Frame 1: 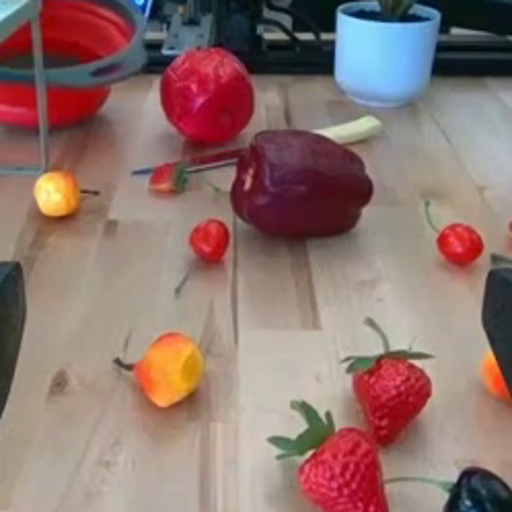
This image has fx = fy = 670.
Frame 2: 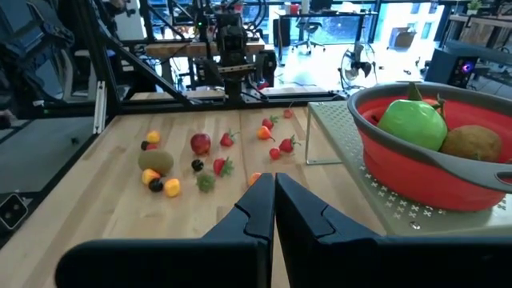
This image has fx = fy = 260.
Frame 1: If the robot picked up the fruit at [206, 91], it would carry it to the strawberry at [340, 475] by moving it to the right in the frame.
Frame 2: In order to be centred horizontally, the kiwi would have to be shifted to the right.
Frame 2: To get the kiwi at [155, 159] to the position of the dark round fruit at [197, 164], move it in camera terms 80 mm right, 11 mm down and 20 mm forward.
